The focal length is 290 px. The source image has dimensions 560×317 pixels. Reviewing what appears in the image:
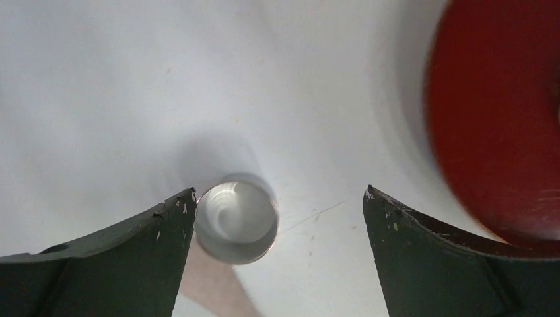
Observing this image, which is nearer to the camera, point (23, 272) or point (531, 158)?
point (23, 272)

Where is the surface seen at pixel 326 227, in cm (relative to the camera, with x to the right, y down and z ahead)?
(4.1, 6.3, 25.9)

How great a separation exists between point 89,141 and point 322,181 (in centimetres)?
21.1

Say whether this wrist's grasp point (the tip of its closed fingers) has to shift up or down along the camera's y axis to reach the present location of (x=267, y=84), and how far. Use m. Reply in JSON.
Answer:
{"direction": "up", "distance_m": 0.082}

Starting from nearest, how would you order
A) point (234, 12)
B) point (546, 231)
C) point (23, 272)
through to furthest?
point (23, 272) → point (234, 12) → point (546, 231)

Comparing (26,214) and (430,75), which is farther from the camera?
(26,214)

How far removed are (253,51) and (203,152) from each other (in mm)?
97

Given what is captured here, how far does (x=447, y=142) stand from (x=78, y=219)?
341 mm

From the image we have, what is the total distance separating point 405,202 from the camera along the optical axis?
255mm

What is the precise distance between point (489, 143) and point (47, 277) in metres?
0.296

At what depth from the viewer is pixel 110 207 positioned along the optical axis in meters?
0.260

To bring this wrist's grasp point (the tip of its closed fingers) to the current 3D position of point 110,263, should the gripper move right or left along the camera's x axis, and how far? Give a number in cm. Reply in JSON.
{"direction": "left", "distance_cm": 4.4}

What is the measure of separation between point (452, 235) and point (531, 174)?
9.31 inches

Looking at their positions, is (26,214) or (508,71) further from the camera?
(26,214)

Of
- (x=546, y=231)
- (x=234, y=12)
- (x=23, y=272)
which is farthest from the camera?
(x=546, y=231)

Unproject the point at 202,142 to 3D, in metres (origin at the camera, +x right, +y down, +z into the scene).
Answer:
(-0.070, -0.014, 0.250)

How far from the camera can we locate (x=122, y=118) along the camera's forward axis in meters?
0.248

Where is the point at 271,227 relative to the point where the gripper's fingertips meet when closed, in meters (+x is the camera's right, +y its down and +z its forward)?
(-0.008, 0.044, 0.111)

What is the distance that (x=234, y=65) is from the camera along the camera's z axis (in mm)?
239

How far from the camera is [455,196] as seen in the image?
0.813 feet

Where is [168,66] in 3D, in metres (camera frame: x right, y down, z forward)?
(-0.097, -0.079, 0.241)

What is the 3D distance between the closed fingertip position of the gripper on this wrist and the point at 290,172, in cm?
10.3

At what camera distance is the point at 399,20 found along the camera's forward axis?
23.1cm

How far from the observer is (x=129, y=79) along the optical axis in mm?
243

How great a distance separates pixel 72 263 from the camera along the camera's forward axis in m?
0.061

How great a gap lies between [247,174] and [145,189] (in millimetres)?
95

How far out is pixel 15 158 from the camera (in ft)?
0.840
